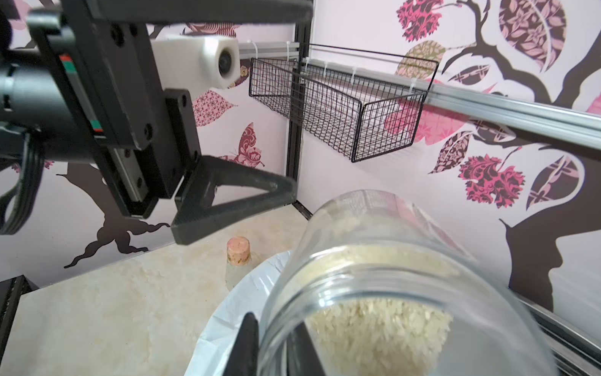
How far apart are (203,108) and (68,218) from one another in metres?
0.399

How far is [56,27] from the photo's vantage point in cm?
7.6

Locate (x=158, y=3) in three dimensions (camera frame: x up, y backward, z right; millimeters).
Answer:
(59, -81, -49)

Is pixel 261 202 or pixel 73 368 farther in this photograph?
pixel 73 368

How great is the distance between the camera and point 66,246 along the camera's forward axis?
56.7 centimetres

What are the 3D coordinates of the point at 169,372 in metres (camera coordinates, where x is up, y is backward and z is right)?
(-0.299, -0.429, -0.229)

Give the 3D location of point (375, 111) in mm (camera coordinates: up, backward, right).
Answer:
(149, -547, 153)

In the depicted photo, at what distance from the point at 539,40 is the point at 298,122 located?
18.48 inches

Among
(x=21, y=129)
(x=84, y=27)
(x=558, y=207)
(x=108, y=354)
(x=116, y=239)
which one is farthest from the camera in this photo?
(x=116, y=239)

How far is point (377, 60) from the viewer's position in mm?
531

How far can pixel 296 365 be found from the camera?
2.74 inches

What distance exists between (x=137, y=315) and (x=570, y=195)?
744 mm

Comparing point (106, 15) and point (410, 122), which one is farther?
point (410, 122)

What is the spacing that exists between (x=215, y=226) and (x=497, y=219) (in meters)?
0.481

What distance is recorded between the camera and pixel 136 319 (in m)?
0.491

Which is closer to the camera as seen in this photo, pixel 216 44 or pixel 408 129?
pixel 216 44

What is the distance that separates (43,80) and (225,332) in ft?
0.629

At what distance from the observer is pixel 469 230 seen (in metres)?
0.488

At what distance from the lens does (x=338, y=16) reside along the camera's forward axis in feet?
1.875

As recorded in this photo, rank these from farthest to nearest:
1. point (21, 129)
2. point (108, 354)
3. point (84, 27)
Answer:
1. point (108, 354)
2. point (21, 129)
3. point (84, 27)

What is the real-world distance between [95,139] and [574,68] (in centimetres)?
50.2

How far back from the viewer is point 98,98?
8.8 centimetres

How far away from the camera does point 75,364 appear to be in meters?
0.415
